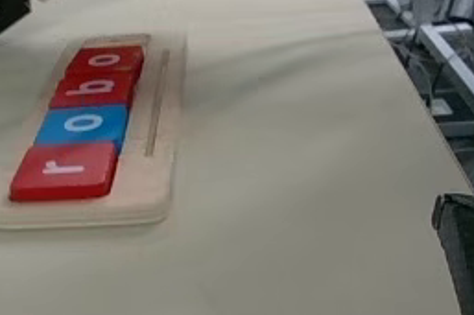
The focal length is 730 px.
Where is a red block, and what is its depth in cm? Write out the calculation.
Pixel: (56, 174)
Endpoints: (16, 175), (115, 169)
Span in the image = sqrt((115 - 16)**2 + (175 - 169)**2) = 99 px
Physical span ~ 3.5 cm
Depth = focal length * physical span / span in the image = 730 * 3.5 / 99 = 25.8 cm
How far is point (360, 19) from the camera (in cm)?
38.2
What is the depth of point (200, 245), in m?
0.226
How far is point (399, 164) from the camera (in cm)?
25.2
